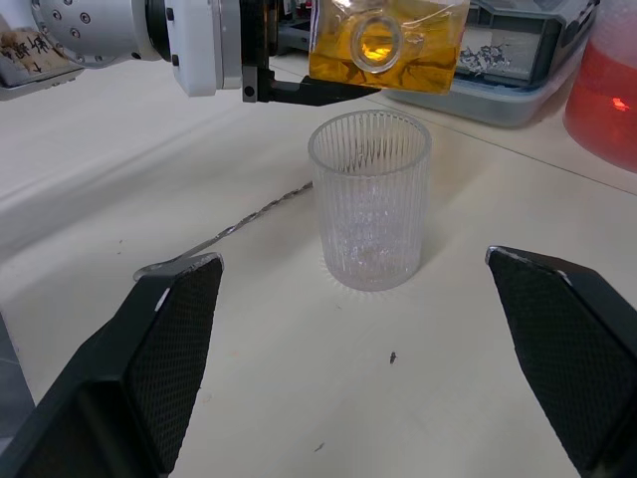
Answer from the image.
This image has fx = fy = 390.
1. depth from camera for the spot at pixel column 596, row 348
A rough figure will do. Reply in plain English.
That's 6 cm.
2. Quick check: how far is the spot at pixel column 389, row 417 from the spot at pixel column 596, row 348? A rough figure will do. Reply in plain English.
roughly 15 cm
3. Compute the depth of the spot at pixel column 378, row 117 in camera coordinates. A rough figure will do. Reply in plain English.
I'd estimate 23 cm.
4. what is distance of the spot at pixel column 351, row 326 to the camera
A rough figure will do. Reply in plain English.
Approximately 24 cm.
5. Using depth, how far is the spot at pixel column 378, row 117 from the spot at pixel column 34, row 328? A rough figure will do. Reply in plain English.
Just about 26 cm.
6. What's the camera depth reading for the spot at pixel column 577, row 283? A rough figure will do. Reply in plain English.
The spot at pixel column 577, row 283 sits about 7 cm away.
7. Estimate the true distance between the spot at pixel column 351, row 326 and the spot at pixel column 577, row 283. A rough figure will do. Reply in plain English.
Straight line: 18 cm.
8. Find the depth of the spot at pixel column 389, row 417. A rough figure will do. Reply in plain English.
The depth is 20 cm.
